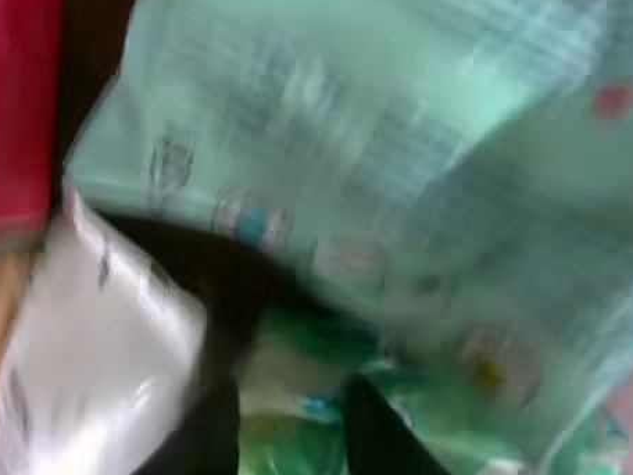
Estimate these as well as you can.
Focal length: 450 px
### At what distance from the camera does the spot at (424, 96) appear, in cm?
approx. 7.0 centimeters

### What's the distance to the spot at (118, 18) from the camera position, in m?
approx. 0.099 meters

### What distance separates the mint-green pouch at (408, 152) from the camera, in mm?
approx. 72 millimeters

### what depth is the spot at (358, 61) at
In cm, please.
approx. 7.0 centimeters

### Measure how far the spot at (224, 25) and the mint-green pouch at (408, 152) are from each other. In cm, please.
approx. 3.7 centimeters

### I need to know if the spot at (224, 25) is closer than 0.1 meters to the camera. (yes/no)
yes

